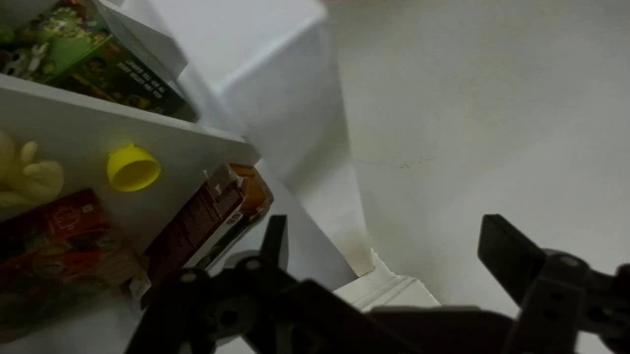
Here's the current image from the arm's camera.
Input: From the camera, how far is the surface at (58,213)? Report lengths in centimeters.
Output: Around 42.5 cm
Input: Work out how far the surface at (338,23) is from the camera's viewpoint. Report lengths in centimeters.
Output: Around 58.9 cm
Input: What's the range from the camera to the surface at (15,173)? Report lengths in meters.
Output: Around 0.335 m
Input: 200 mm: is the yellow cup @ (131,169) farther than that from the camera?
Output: Yes
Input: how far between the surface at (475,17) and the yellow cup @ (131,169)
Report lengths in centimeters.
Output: Around 50.6 cm
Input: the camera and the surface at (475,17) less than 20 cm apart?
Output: No
